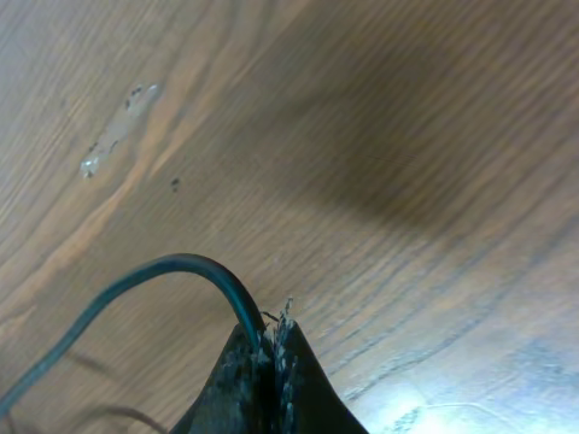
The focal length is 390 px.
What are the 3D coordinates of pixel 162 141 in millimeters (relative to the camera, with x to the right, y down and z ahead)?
(-78, -46, 232)

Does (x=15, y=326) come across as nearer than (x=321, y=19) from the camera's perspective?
No

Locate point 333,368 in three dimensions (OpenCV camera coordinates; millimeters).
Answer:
(20, 72, 188)

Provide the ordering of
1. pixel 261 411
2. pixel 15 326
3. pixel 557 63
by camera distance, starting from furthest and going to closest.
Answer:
1. pixel 15 326
2. pixel 557 63
3. pixel 261 411

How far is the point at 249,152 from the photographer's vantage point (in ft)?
0.69

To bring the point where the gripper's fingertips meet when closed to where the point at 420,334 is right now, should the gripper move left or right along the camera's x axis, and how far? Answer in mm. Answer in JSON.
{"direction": "right", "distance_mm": 64}

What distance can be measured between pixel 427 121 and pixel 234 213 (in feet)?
0.34

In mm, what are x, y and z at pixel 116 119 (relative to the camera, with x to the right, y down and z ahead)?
(-114, -64, 248)

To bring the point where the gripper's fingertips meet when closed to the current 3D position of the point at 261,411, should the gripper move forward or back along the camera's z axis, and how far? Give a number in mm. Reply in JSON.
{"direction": "back", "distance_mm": 33}

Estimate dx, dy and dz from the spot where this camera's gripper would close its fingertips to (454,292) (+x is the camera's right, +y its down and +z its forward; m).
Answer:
(0.076, -0.003, 0.075)

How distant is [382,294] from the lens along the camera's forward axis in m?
0.18

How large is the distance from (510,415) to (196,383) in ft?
0.50

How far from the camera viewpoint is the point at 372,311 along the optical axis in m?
0.18

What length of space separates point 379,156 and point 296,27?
81 millimetres

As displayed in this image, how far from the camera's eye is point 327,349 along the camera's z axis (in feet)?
0.62

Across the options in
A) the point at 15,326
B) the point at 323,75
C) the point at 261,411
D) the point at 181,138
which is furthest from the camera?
the point at 15,326

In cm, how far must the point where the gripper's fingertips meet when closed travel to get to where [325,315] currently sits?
10.0

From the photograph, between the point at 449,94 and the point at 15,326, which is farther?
the point at 15,326

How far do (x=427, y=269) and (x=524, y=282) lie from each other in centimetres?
3.5

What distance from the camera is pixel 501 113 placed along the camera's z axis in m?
0.17

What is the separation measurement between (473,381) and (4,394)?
32.9 cm

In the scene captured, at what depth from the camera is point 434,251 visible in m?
0.17

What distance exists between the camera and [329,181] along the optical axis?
0.628 ft

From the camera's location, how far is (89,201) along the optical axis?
256 millimetres

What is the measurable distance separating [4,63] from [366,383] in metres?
0.35

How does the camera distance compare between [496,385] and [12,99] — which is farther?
[12,99]

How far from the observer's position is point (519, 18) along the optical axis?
16.3 cm
